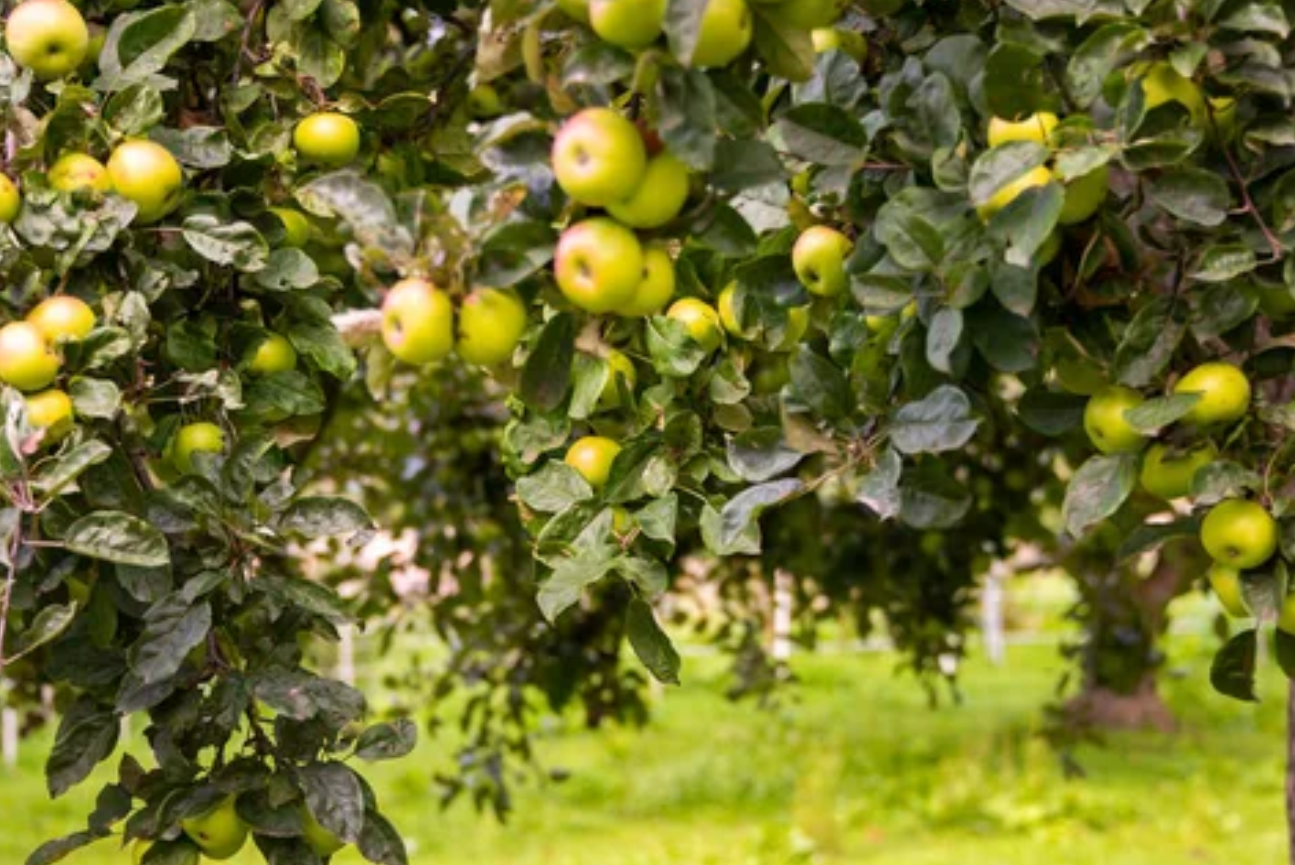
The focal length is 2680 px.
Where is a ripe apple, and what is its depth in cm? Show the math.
Position in the image: (599, 157)
Edge pixels: (577, 113), (621, 199)
Size in pixels = sqrt((621 - 577)^2 + (199 - 113)^2) = 97 px
True size ≈ 7.2 cm
Depth = focal length * true size / size in pixels = 2680 * 7.2 / 97 = 198.9 cm
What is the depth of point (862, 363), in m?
2.514
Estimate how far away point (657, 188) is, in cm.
208.2
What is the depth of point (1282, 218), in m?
2.338
